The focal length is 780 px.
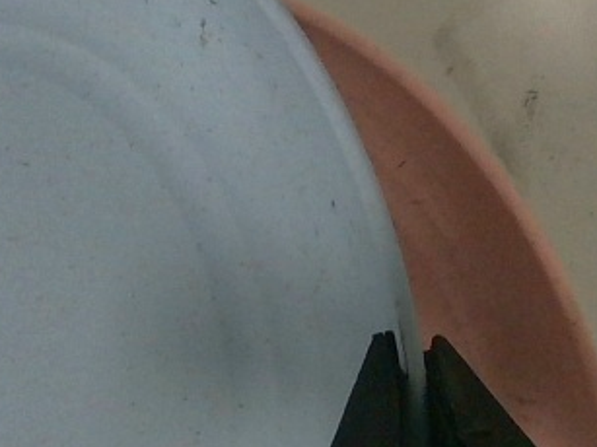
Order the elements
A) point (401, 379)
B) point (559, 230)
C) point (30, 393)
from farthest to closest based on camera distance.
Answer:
point (559, 230) > point (30, 393) > point (401, 379)

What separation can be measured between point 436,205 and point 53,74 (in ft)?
0.26

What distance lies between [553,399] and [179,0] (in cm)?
9.7

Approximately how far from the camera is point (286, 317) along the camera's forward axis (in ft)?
0.41

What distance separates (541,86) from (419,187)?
1.63 inches

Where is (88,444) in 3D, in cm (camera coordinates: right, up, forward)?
(-3.6, -3.8, 13.6)

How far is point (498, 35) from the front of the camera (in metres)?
0.18

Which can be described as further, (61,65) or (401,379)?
(61,65)

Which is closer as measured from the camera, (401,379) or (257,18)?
(401,379)

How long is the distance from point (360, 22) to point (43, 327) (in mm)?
105

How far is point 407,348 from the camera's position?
0.09 m

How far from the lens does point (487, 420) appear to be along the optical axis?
0.08 metres

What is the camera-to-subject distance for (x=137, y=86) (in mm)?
137

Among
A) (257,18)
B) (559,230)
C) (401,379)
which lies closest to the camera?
(401,379)

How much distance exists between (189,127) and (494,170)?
0.189 ft

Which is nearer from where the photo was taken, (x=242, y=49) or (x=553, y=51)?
(x=242, y=49)

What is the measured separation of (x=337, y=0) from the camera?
193 millimetres

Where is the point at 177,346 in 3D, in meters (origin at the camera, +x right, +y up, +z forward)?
(-0.020, -0.021, 0.132)

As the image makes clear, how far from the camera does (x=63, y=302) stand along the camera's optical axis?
0.14m

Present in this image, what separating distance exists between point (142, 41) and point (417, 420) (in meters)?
0.08

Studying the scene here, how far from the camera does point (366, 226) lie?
10.2 cm

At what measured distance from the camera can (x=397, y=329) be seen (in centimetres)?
9.7

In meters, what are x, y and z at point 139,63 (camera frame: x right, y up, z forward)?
(-0.028, 0.028, 0.136)
